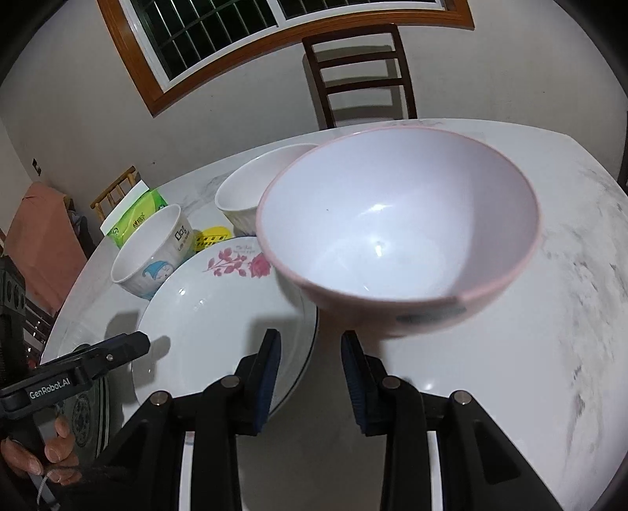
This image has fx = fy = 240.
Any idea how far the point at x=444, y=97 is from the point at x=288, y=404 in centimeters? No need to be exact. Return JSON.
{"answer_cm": 112}
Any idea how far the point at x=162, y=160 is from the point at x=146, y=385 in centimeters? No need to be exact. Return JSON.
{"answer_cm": 139}
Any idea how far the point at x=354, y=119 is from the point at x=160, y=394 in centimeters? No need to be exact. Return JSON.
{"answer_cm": 107}
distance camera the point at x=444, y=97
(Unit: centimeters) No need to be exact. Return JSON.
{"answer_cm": 68}
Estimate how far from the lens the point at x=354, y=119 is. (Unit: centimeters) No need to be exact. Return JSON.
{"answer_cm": 86}
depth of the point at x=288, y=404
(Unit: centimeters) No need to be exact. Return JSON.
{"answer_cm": 13}
